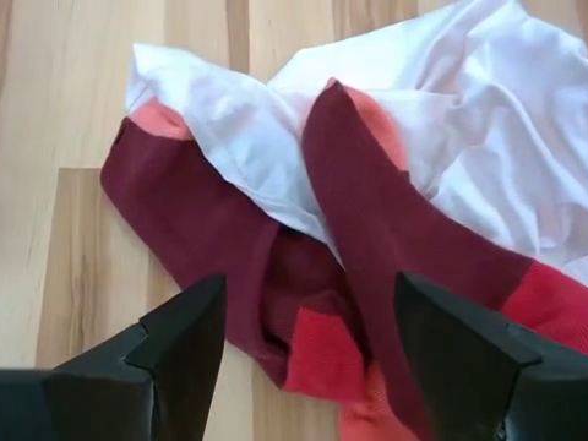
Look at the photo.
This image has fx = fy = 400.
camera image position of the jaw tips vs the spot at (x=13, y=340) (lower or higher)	higher
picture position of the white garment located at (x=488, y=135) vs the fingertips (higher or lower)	higher
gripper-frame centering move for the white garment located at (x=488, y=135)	7.1 cm right, 3.4 cm up
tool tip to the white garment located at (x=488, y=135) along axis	5.6 cm
